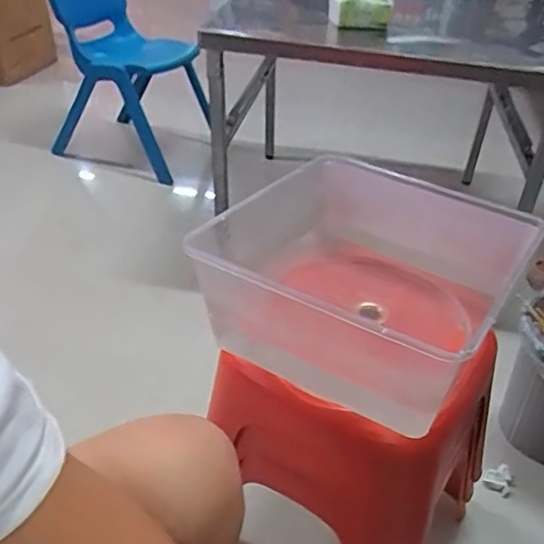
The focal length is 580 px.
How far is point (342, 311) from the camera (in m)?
0.589
